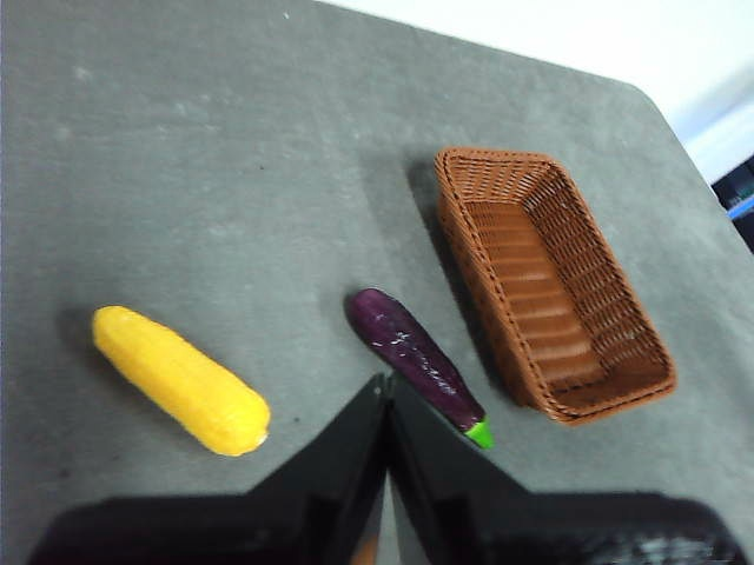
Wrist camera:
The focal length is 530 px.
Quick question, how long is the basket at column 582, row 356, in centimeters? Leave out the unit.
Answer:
28.9
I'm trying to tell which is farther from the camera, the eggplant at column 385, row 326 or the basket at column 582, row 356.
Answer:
basket
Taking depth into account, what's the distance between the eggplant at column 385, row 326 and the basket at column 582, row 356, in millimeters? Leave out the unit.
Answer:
248
